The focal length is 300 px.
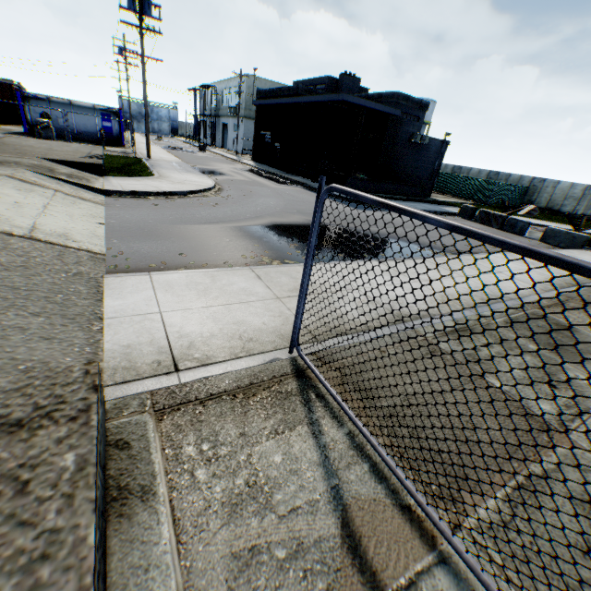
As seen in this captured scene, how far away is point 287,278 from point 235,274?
1051 millimetres

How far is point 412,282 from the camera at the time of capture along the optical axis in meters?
7.05

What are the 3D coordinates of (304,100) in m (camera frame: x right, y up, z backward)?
(0.68, 15.24, -23.06)

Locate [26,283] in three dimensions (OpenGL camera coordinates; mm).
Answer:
(-3708, 159, -4070)

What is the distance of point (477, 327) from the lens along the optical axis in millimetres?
5465

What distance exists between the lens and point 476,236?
5.62ft

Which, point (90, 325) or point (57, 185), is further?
point (57, 185)

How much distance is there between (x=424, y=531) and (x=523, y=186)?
4063cm

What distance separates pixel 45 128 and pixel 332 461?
28.0 m

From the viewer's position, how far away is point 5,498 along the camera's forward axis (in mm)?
1619

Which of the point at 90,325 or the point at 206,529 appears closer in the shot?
the point at 206,529

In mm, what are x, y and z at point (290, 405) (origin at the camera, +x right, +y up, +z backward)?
(-54, -1174, -3145)

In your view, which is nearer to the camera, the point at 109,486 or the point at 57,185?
the point at 109,486

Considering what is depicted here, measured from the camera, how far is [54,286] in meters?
4.24

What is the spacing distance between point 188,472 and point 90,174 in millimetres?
13907

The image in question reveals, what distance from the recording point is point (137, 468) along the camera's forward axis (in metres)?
2.34

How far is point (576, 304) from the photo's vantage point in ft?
24.5

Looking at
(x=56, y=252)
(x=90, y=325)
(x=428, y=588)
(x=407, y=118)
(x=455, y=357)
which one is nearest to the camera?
(x=428, y=588)

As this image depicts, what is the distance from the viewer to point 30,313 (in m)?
3.58

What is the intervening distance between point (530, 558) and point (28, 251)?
7.46 meters

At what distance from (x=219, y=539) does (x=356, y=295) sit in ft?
15.0

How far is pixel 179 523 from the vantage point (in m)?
2.06

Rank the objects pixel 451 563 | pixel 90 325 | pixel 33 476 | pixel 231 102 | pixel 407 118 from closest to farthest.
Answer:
pixel 33 476
pixel 451 563
pixel 90 325
pixel 407 118
pixel 231 102
